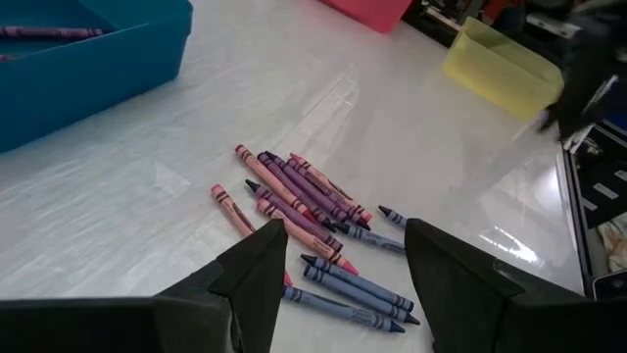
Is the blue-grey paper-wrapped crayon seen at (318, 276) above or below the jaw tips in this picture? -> below
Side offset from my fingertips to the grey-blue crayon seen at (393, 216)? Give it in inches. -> right: 2.3 in
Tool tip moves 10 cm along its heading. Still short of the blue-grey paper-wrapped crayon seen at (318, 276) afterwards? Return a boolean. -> false
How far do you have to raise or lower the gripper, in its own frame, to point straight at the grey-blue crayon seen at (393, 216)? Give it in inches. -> down: 2.8 in
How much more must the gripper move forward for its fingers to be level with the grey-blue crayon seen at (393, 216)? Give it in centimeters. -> 15.9 cm
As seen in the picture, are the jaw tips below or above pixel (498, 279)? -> above
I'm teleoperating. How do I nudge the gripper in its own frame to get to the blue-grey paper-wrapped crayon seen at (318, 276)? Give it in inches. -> left: 0.3 in, down: 3.1 in, forward: 3.3 in
